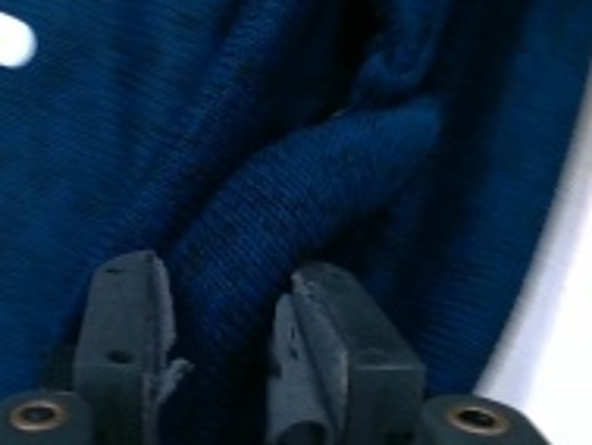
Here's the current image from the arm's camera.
Camera distance of pixel (521,117)? Report lengths in cm. No need to be exact. 16
What's the distance between pixel (283,167) and pixel (402,434)? Report lengths in cm. No need to be exact. 5
Looking at this photo, what's the depth of pixel (227,408)? Report lengths in cm. No need to be exact. 11
Would you say pixel (283,167) lies more than 20 cm from where the camera is? No
How far is pixel (220,183) from pixel (26,408)? Report lengths in cm. No need to be exact. 6
